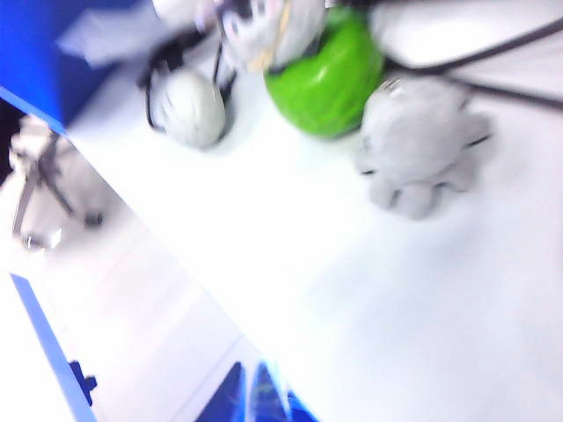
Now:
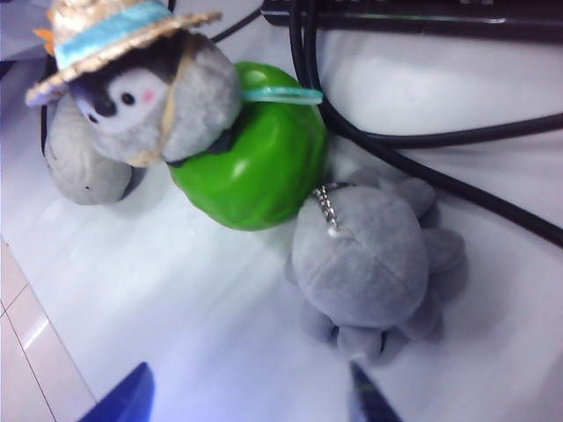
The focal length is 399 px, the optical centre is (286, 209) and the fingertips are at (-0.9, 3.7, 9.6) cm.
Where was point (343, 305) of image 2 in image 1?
[405, 147]
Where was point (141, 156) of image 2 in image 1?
[261, 55]
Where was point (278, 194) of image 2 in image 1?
[350, 90]
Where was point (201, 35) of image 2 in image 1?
out of view
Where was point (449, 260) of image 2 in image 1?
[480, 131]
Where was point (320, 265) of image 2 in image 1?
[388, 118]
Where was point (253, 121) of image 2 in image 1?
[333, 38]
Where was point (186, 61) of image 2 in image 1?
out of view
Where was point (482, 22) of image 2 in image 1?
out of view
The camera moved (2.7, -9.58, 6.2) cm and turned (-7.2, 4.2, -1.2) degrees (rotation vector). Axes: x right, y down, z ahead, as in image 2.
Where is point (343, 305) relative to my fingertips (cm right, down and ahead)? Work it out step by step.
Same point in image 1: (405, 147)
Lens distortion: small
With the camera's turn undone = (405, 147) rotated by (7.2, -4.2, 1.2) degrees = (378, 98)
Shift in y = 98 - 305 = -207 px
Pixels from centre = 98 - 209 = -111 px
Depth = (focal length · move down - pixels from centre · move ahead) / shift = (399 · (-9.58) - (-111) · 6.2) / (-207) = (-3822.42 - (-688.2)) / (-207) = -3134.22 / (-207) = 15.1 cm
Right of the camera = (x - centre x) · depth / focal length = (343 - 286) · 15.1 / 399 = 2.2 cm
Down from the camera = (y - centre y) · depth / focal length = (305 - 209) · 15.1 / 399 = 3.6 cm
From the fingertips = (right, down, depth) - fingertips = (2.2, 3.6, 15.1) - (-0.9, 3.7, 9.6) = (3.1, -0.1, 5.5) cm
Between the fingers? no
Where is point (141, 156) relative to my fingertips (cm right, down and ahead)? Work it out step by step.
Same point in image 1: (261, 55)
Lens distortion: small
With the camera's turn undone = (261, 55) rotated by (7.2, -4.2, 1.2) degrees = (233, -8)
Shift in y = -8 - 156 = -164 px
Pixels from centre = -8 - 209 = -217 px
Depth = (focal length · move down - pixels from centre · move ahead) / shift = (399 · (-9.58) - (-217) · 6.2) / (-164) = (-3822.42 - (-1345.4)) / (-164) = -2477.02 / (-164) = 15.1 cm
Right of the camera = (x - centre x) · depth / focal length = (141 - 286) · 15.1 / 399 = -5.5 cm
Down from the camera = (y - centre y) · depth / focal length = (156 - 209) · 15.1 / 399 = -2.0 cm
From the fingertips = (right, down, depth) - fingertips = (-5.5, -2.0, 15.1) - (-0.9, 3.7, 9.6) = (-4.6, -5.7, 5.5) cm
Between the fingers? no
